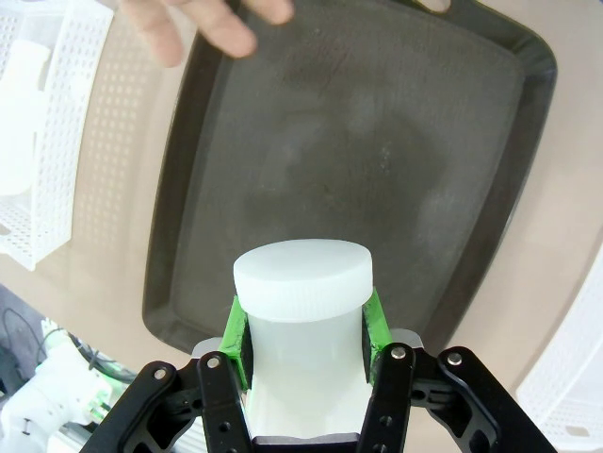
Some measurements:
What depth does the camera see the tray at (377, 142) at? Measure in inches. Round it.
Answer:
around 10 inches
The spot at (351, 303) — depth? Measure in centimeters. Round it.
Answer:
around 12 centimeters
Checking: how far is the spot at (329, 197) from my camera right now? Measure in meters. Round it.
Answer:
around 0.28 meters
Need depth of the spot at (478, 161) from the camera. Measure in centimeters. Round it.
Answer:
around 25 centimeters
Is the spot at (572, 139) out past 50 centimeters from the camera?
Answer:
no
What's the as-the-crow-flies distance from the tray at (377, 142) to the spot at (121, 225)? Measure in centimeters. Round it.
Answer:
around 27 centimeters
